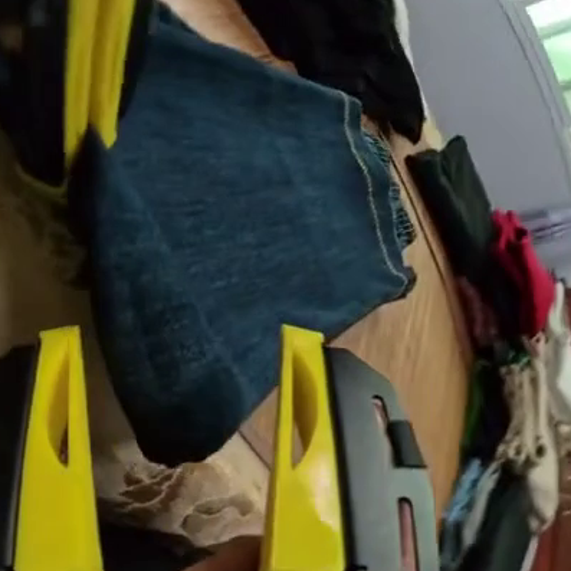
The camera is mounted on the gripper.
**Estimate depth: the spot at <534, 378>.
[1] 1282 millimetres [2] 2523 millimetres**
[1]

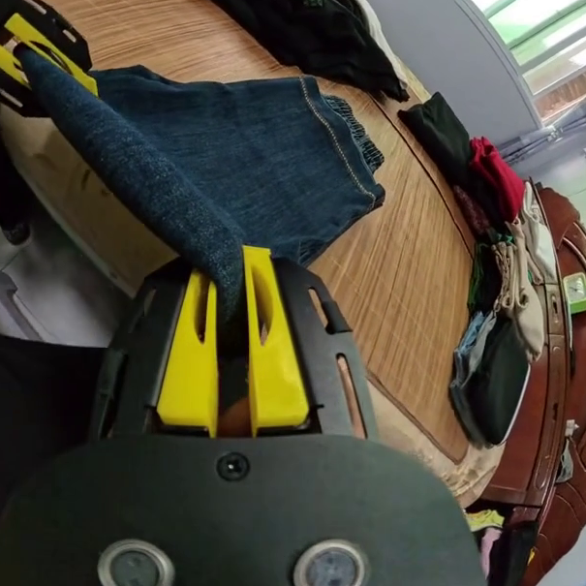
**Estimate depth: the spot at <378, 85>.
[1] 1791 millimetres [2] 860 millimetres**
[2]

